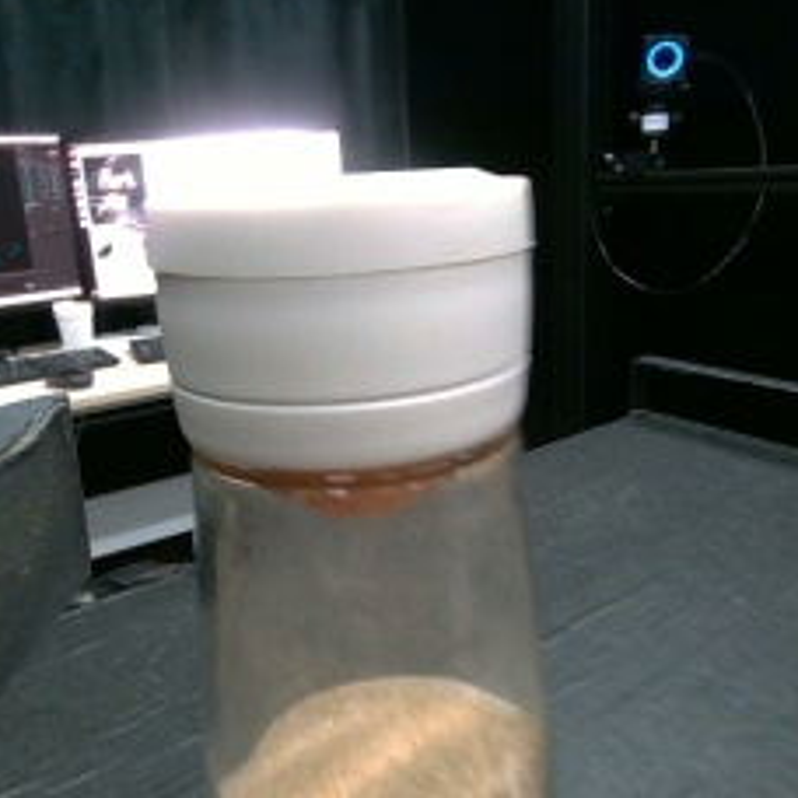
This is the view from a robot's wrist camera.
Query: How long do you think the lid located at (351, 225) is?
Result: Approx. 0.050 m.
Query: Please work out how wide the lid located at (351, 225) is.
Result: Approx. 0.011 m.
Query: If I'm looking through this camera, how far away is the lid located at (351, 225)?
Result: Approx. 0.087 m.
